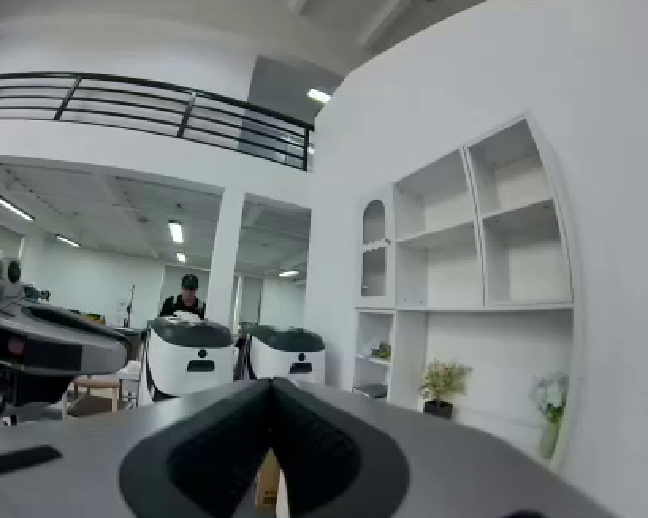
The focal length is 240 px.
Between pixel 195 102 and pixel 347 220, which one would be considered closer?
pixel 347 220

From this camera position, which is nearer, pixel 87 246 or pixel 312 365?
pixel 312 365

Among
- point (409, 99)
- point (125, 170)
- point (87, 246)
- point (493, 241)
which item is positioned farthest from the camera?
point (87, 246)

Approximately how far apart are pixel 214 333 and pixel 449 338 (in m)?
1.296

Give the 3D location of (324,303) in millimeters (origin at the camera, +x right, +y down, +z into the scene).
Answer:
(5, 393, 2119)

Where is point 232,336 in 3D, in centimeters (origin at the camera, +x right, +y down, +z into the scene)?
(-58.6, 51.3, 143.5)

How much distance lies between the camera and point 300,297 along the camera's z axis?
5.953 metres

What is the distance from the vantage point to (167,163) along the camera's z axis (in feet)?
6.429

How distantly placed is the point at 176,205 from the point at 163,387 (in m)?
2.791

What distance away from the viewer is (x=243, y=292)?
5718 millimetres

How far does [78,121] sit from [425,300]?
3.759m

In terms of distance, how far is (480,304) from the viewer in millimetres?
786

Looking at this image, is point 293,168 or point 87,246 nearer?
point 293,168

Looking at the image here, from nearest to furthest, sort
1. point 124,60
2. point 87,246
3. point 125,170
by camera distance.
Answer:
point 125,170
point 124,60
point 87,246

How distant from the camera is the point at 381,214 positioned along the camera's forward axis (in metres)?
1.298

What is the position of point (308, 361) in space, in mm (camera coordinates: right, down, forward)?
(-91, 700, 1557)

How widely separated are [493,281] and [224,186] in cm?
229.6

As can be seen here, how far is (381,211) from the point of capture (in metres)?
1.302

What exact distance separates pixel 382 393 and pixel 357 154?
1.814 metres

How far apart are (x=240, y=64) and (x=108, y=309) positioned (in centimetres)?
642.5

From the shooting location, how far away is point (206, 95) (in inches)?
95.80

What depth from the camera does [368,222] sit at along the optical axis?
4.515ft

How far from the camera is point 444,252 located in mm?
1210
